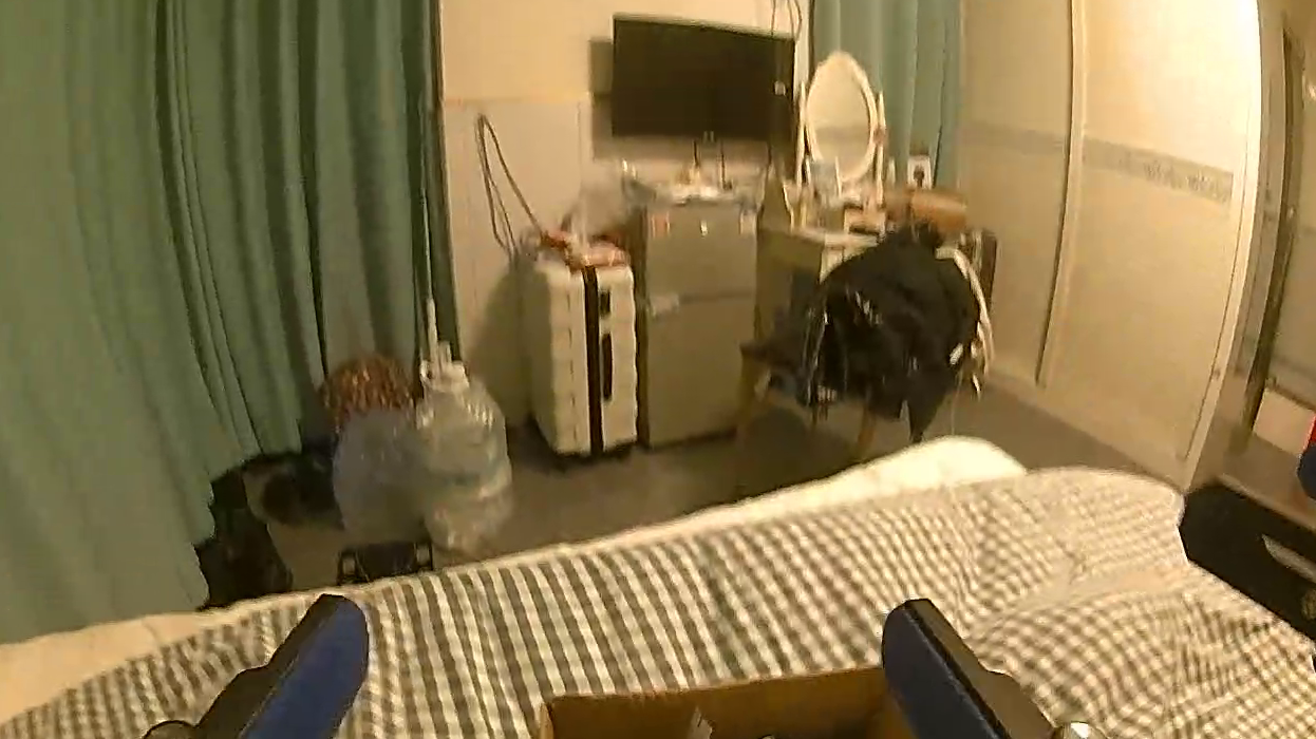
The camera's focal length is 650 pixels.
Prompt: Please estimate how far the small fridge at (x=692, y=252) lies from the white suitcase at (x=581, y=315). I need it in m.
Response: 0.41 meters

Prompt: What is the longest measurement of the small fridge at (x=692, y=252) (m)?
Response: 0.78 meters

